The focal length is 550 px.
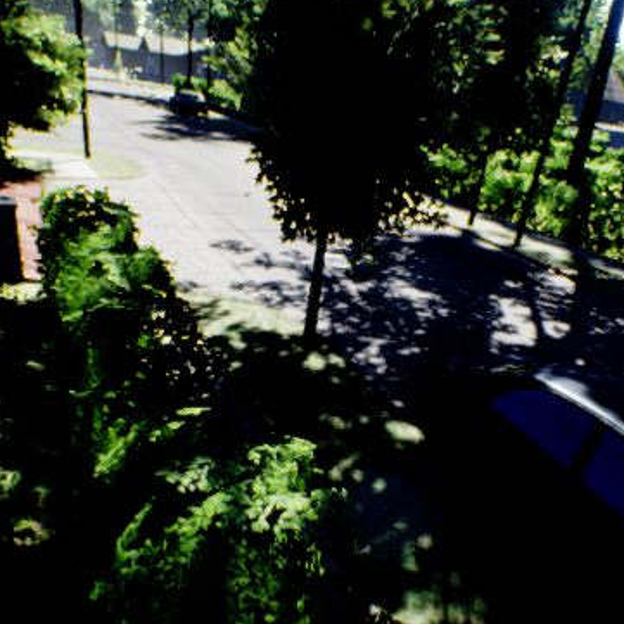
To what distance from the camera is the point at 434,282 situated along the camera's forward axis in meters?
13.2

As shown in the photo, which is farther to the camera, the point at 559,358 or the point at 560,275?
the point at 560,275

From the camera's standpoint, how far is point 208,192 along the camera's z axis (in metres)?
19.5

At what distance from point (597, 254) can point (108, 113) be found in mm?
33873

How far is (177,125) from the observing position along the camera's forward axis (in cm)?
3910

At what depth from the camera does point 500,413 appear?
5234 millimetres

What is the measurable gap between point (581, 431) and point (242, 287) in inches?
304

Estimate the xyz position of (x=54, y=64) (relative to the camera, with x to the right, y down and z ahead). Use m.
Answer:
(-7.42, -7.01, 17.30)

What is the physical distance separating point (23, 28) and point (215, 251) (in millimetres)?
10108

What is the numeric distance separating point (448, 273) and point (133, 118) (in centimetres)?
3166

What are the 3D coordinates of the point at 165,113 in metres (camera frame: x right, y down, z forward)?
(-11.57, -15.42, 46.65)

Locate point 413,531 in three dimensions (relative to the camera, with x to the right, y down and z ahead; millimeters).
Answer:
(997, 2152, 5138)

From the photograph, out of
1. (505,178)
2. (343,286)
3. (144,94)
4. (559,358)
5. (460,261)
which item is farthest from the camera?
(144,94)

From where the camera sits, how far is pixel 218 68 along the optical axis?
280 inches

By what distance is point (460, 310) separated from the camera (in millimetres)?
11616

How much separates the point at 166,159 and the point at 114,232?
18611 mm

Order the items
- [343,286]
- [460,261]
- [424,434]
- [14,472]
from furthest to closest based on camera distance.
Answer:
[460,261] > [343,286] > [424,434] > [14,472]

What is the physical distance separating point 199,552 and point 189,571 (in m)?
0.10

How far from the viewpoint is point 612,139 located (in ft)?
248

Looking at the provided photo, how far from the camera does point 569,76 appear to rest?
56.6 ft

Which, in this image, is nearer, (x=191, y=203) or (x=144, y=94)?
(x=191, y=203)

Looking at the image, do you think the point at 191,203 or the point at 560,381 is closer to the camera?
the point at 560,381

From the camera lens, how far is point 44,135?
26655 millimetres
